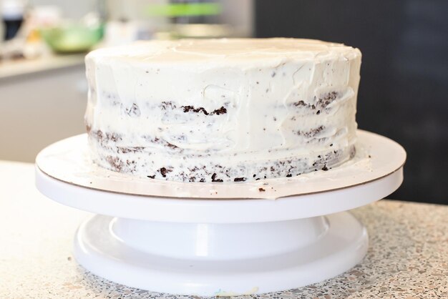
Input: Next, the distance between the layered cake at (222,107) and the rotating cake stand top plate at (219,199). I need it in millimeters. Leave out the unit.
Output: 86
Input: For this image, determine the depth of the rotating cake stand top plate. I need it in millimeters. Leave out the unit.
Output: 670
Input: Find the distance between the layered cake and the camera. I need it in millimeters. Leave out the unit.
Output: 725
